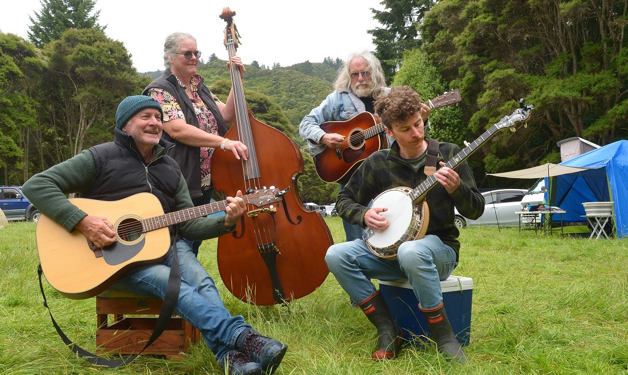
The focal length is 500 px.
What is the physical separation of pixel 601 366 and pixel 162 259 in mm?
2370

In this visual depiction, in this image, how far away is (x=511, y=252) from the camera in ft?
30.2

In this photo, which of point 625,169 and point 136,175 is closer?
point 136,175

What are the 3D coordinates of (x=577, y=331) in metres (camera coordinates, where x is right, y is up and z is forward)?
(1.72, -0.94, 3.34)

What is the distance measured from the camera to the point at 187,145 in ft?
12.3

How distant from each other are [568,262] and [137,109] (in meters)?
6.83

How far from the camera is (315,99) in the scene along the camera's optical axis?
61.5 meters

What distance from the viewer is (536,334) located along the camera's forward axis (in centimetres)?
321

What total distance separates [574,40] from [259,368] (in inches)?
846

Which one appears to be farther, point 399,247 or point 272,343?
point 399,247

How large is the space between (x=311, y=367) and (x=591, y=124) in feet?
68.1

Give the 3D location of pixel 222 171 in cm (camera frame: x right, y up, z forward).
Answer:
(-70, 12, 373)

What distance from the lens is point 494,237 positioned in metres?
12.5

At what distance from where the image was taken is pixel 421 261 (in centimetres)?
281

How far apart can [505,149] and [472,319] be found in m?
20.5

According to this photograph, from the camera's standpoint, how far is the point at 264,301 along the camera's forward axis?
3.61m

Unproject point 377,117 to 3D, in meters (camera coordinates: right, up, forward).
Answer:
(0.51, 0.57, 4.06)

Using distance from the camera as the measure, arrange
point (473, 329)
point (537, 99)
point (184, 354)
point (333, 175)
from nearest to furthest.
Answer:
point (184, 354) → point (473, 329) → point (333, 175) → point (537, 99)

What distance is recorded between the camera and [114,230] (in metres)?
2.80

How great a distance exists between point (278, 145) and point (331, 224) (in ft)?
54.6

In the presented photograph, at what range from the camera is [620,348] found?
9.31 feet

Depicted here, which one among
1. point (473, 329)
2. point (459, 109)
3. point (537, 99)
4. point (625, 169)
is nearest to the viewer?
point (473, 329)
